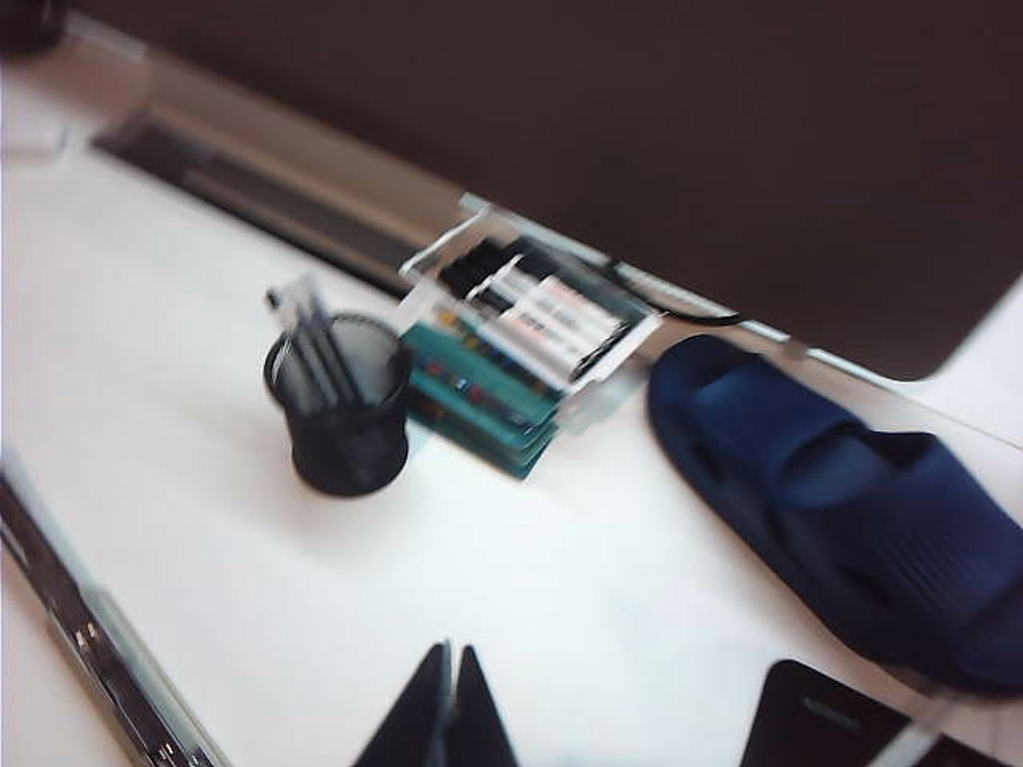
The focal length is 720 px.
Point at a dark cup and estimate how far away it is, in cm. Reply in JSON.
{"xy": [349, 446], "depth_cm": 47.5}
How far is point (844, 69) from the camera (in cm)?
44.5
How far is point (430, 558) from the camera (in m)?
0.49
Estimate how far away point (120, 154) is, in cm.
70.8
